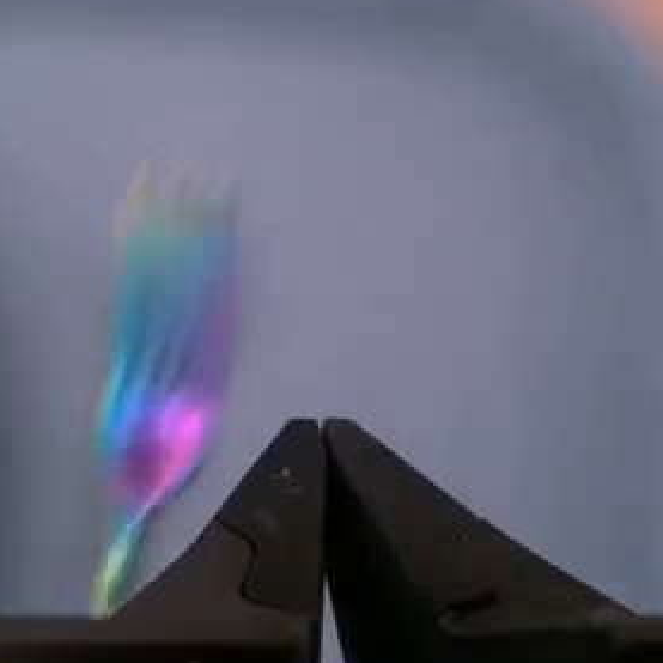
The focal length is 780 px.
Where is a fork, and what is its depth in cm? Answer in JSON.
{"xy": [163, 384], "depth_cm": 17.3}
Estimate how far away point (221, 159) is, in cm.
18.4
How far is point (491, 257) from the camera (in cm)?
17.2
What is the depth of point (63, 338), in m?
0.177
